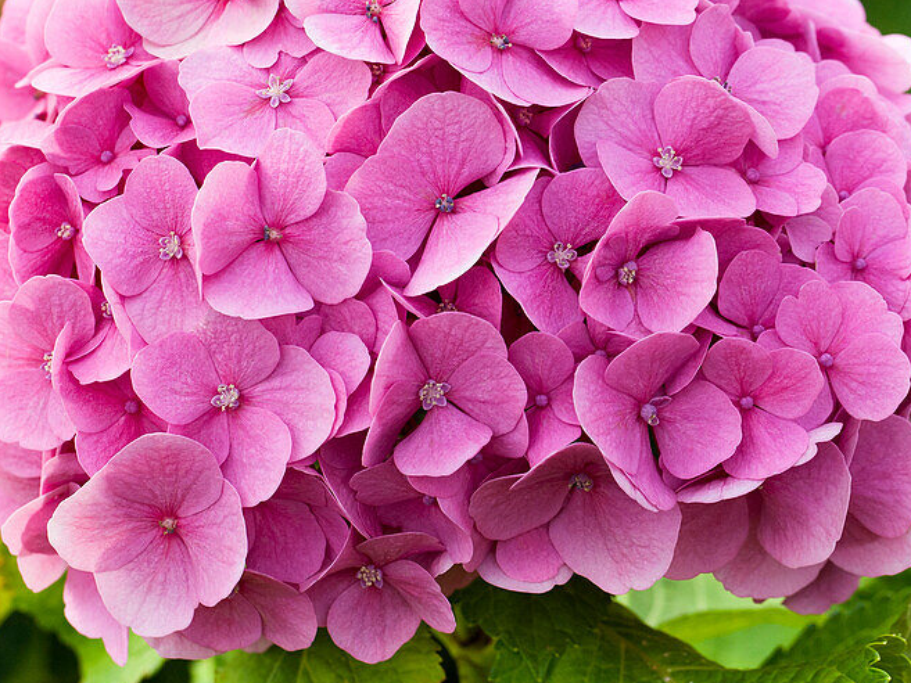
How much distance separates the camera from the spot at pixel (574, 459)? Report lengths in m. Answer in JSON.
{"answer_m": 0.292}
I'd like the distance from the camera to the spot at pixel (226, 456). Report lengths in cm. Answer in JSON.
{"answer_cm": 29.2}
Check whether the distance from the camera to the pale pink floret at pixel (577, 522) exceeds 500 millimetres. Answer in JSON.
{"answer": false}
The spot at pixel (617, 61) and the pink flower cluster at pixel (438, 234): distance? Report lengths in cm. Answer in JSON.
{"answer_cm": 4.6}
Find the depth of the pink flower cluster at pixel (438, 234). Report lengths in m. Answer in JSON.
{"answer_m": 0.294}
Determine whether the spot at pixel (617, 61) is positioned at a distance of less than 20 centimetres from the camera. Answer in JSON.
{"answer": false}
